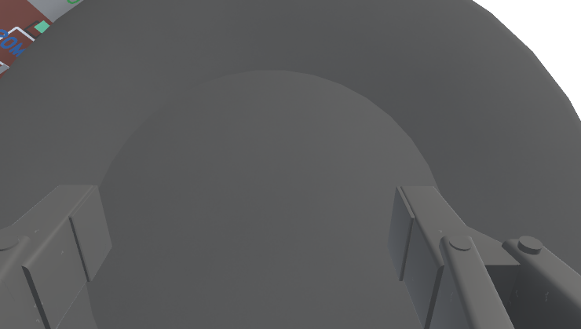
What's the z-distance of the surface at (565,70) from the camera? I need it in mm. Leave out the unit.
182
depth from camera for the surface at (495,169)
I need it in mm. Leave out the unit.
164
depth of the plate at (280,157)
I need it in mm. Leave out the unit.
178
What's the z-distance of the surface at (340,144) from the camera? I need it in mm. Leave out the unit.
178
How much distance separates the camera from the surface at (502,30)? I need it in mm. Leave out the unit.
167
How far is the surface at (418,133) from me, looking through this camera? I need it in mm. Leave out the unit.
175
